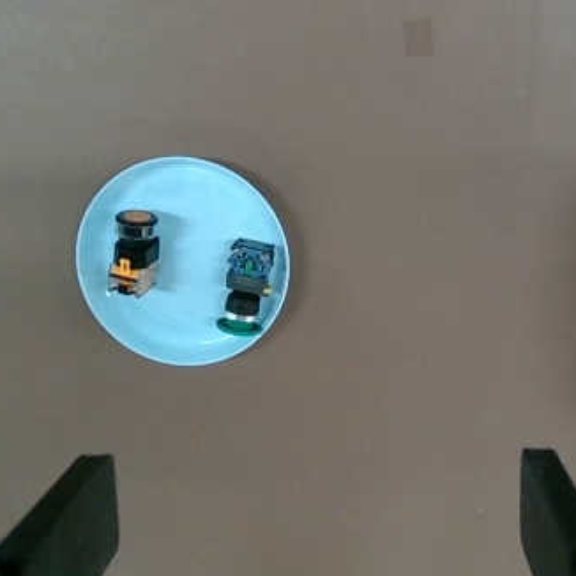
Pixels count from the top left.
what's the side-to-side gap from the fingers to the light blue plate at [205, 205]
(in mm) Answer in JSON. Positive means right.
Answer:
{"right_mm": -128}
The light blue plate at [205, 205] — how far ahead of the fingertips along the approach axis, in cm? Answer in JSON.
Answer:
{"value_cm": 43.0}
